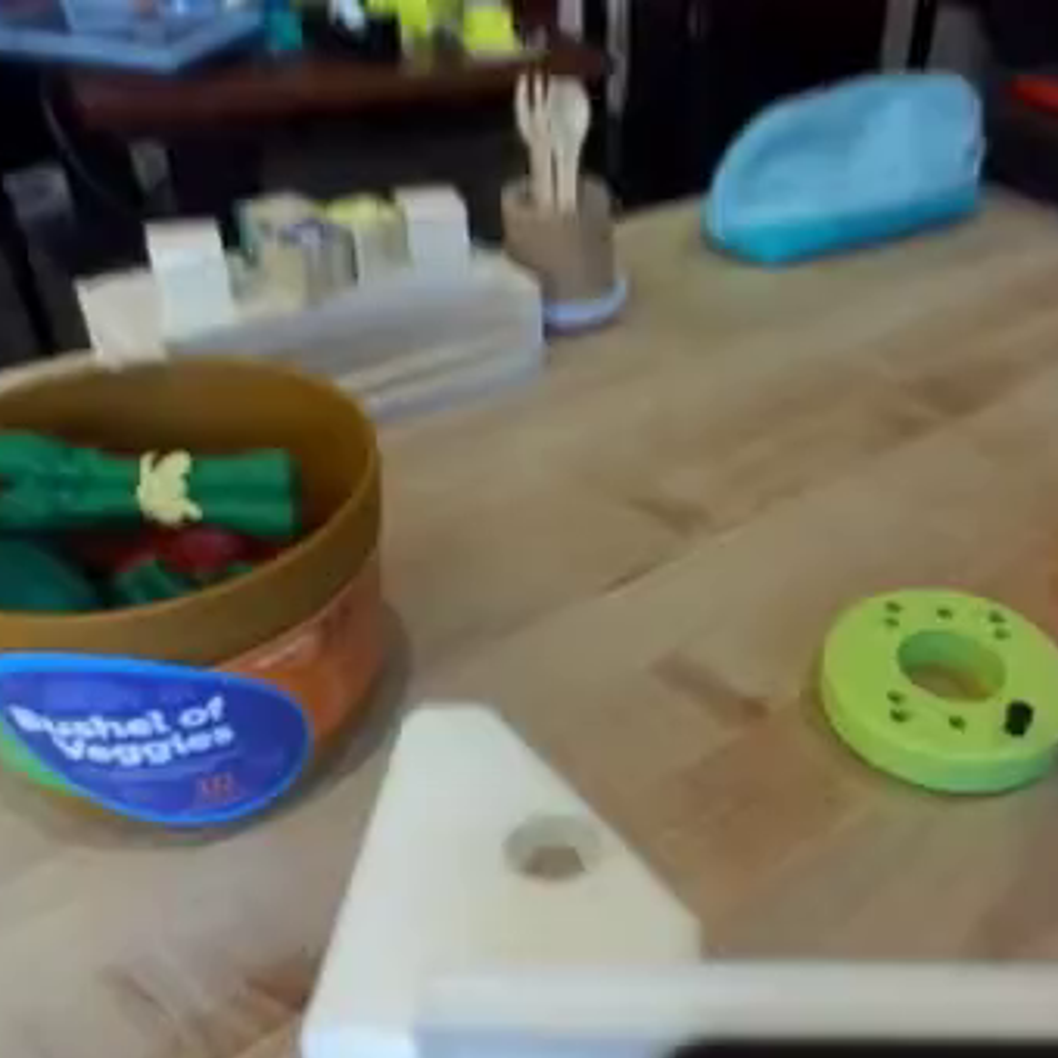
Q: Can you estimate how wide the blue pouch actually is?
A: My estimate is 9.8 cm.
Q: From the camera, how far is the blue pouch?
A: Roughly 72.5 cm from the viewpoint.
